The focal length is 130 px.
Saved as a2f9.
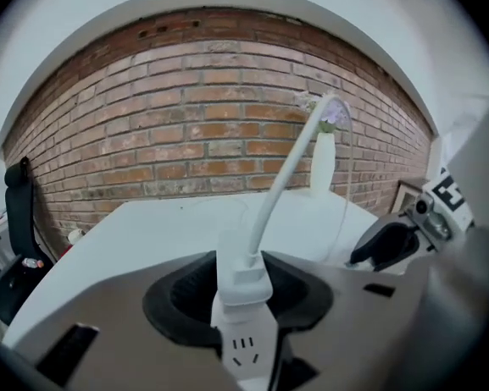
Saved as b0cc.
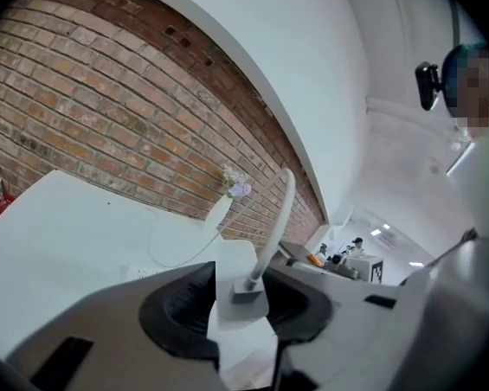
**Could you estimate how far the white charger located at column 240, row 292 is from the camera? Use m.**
0.071

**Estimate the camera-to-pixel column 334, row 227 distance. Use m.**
2.548

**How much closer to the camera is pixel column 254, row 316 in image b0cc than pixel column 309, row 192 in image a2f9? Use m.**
0.394

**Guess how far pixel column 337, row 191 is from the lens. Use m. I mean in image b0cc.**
1.508

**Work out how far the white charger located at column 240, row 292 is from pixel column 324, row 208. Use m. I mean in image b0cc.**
1.914

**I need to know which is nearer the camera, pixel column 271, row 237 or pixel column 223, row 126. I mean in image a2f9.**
pixel column 271, row 237

